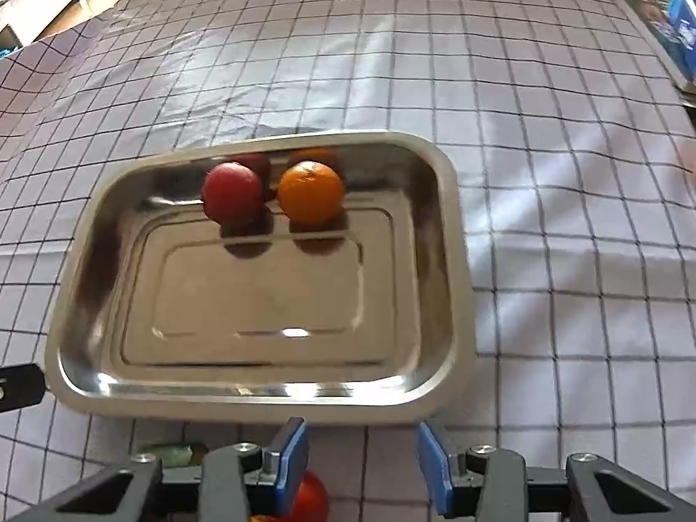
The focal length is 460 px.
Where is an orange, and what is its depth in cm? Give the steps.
Pixel: (311, 190)
Opposite edges: (278, 188), (343, 198)
Size in the image = √((343 − 278)² + (198 − 188)²) = 66 px
Actual size ≈ 4.2 cm
Distance from the camera = focal length × actual size ÷ size in the image = 460 × 4.2 ÷ 66 = 29.3 cm
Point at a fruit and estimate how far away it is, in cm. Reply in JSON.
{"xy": [231, 187], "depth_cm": 28.0}
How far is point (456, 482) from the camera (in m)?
0.095
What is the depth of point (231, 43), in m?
0.410
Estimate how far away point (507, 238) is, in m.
0.283
